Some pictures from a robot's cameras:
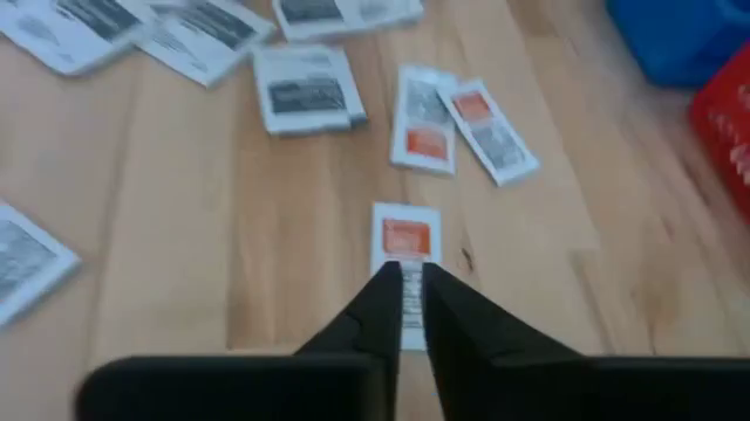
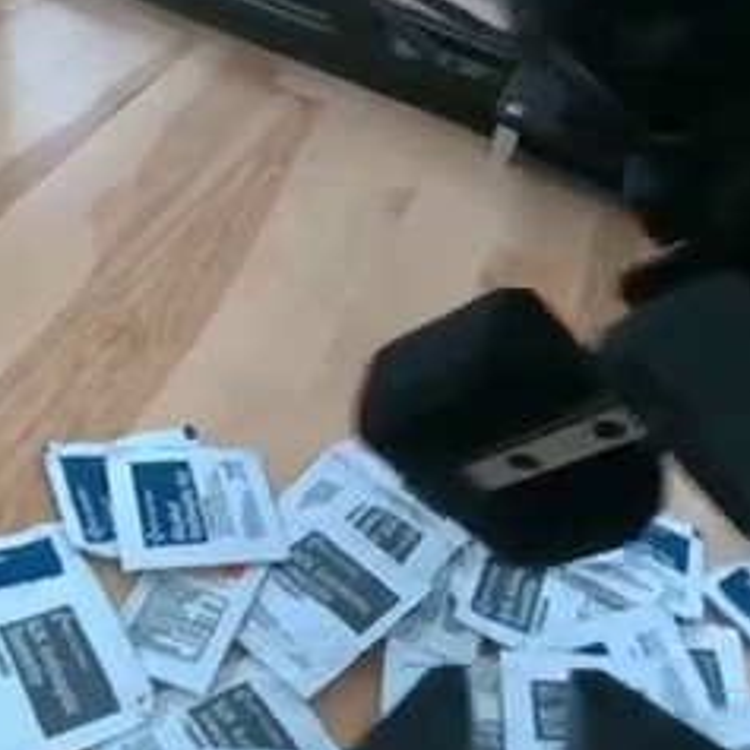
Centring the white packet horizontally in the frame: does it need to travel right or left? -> right
